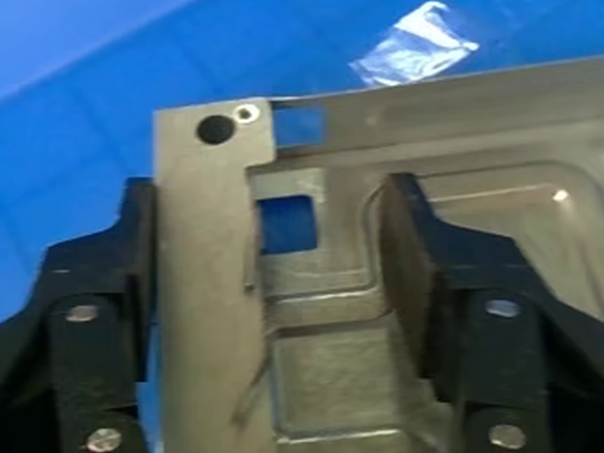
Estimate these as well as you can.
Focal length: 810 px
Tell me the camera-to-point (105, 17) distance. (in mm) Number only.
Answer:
230
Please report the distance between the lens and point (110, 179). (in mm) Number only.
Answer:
214
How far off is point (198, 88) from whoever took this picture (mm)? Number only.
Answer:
227
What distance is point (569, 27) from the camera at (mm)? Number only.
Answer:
225
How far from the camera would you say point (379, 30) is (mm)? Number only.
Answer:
230
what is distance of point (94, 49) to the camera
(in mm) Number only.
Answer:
236
